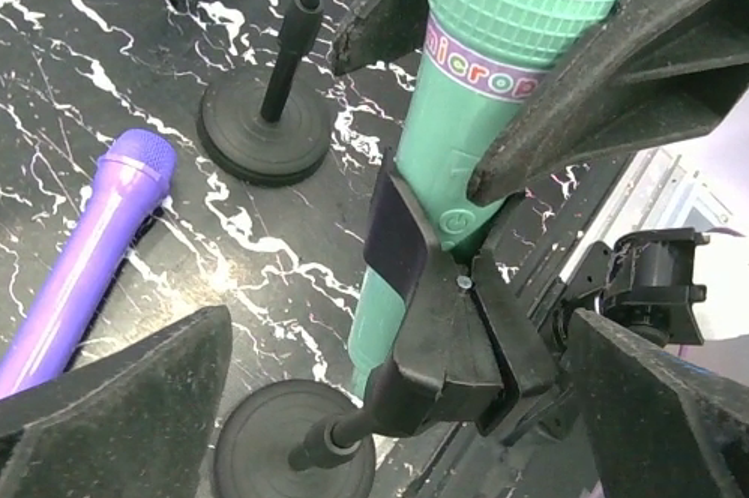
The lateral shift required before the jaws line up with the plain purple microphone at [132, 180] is 7.1 inches left.
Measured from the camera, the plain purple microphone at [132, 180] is 15.4 inches away.
